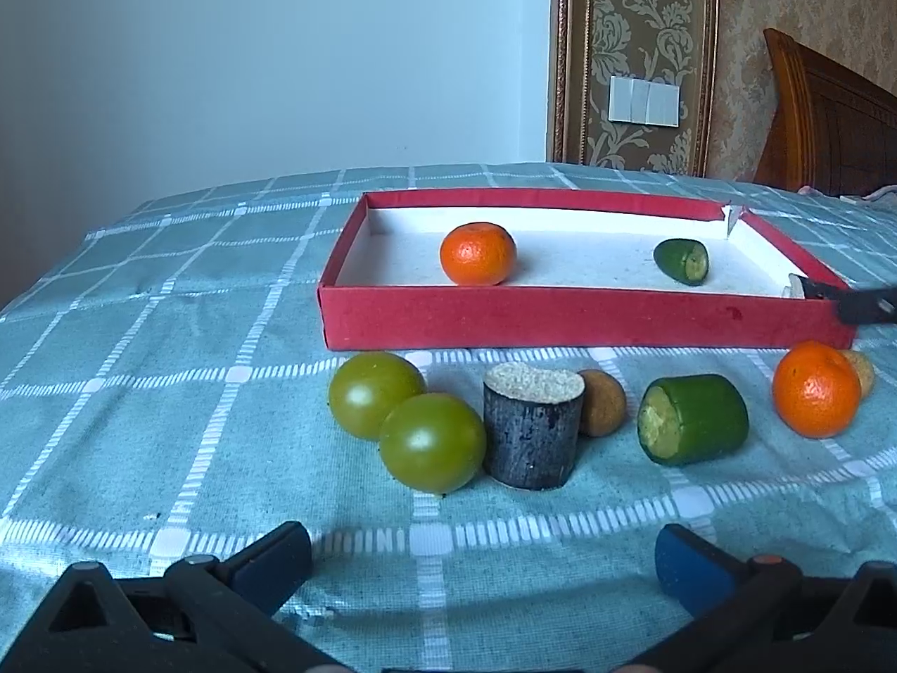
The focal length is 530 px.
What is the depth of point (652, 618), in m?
0.135
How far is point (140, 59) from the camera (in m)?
0.565
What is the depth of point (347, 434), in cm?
20.2
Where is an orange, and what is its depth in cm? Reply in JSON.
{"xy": [817, 388], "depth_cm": 19.0}
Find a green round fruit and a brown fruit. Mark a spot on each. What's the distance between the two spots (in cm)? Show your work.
Green round fruit: pixel (371, 385), depth ≈ 18.2 cm
Brown fruit: pixel (606, 404), depth ≈ 19.3 cm
Difference across the image ≈ 8.5 cm
Depth difference = 19.3 - 18.2 = 1.1 cm
Straight-line distance = √(difference across the image² + depth difference²) = √(8.5² + 1.1²) = 8.6 cm
